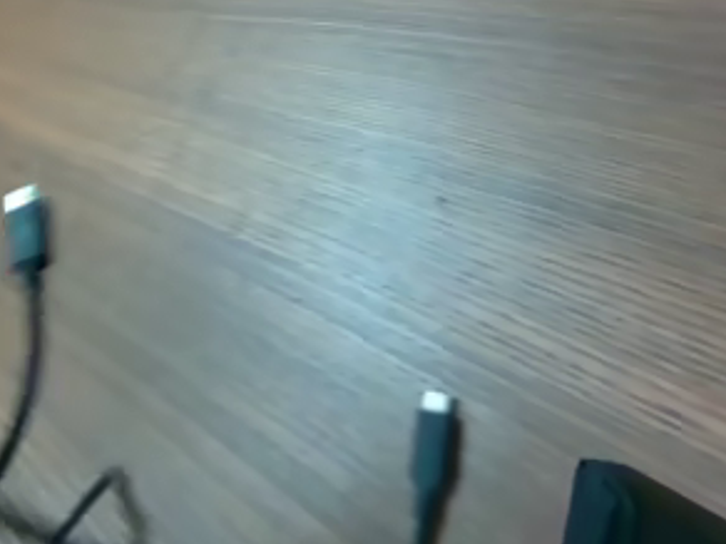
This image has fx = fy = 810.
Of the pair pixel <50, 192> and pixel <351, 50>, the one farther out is pixel <50, 192>.
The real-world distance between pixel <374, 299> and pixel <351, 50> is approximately 11.8 centimeters.
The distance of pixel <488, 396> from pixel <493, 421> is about 0.8 centimeters.
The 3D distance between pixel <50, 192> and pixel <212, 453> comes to 20.7 centimeters.
